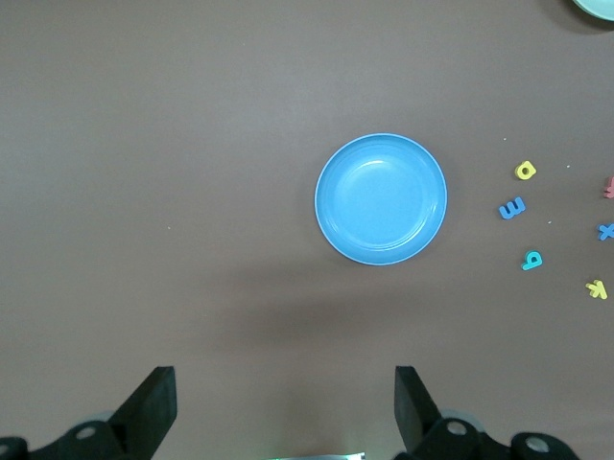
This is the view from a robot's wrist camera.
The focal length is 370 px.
Question: Need depth of the blue plate near (382, 198) from the camera.
A: 1142 millimeters
B: 2286 millimeters
C: 571 millimeters
D: 4574 millimeters
Answer: C: 571 millimeters

Question: Tell me the depth offset from the surface at (120, 427) to the surface at (494, 295).
A: 702 millimeters
B: 488 millimeters
Answer: B: 488 millimeters

Question: The surface at (73, 191) from the blue plate near (382, 198), distance?
A: 1065 millimeters
B: 486 millimeters
Answer: B: 486 millimeters

Question: the depth at the surface at (557, 388)?
A: 625 millimeters
B: 353 millimeters
Answer: A: 625 millimeters

Question: From this vantage point, how far off is the surface at (541, 112)?
A: 383 millimeters
B: 552 millimeters
C: 794 millimeters
Answer: B: 552 millimeters

Question: How far does the surface at (498, 218) lie from the point of view of this shot?
A: 580 millimeters
B: 965 millimeters
Answer: A: 580 millimeters

Question: Quick one: depth of the surface at (69, 352)?
A: 631 millimeters
B: 1190 millimeters
Answer: A: 631 millimeters

